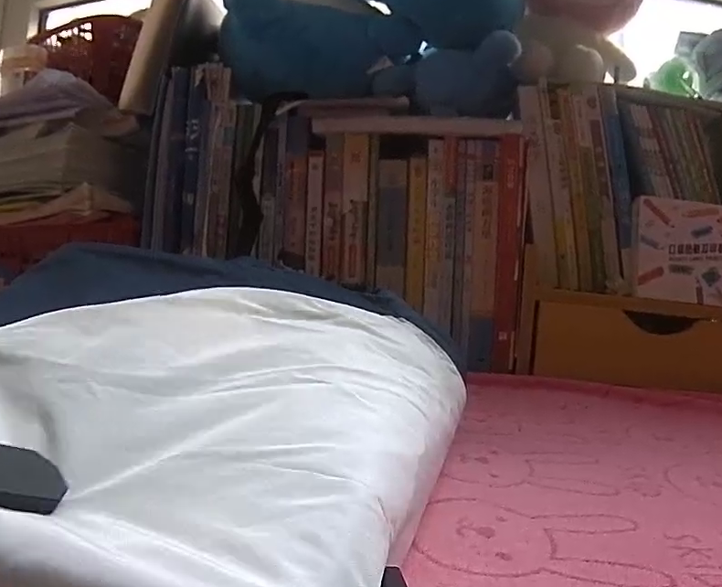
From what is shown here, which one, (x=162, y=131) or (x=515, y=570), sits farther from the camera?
(x=162, y=131)

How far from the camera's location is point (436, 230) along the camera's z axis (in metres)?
0.646

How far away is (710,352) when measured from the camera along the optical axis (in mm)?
562

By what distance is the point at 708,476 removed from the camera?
1.122 feet

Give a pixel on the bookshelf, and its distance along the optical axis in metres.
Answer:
(595, 221), 0.648 metres

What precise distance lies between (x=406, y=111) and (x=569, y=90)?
0.167 m

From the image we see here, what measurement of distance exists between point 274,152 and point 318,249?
10.2 centimetres

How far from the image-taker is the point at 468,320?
0.634m

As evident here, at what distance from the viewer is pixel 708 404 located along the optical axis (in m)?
0.526

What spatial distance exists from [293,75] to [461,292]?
26.3cm

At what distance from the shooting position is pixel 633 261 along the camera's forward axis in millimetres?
599

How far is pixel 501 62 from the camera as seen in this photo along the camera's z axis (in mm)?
628

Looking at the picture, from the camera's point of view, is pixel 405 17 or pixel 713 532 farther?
pixel 405 17

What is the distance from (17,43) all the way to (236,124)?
20.34 inches

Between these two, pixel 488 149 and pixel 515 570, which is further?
pixel 488 149

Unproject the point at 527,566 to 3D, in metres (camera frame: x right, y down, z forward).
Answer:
(0.060, 0.095, 0.224)

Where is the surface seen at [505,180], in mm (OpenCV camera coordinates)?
(131, -105, 613)

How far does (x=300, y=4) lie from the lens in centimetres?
62.6
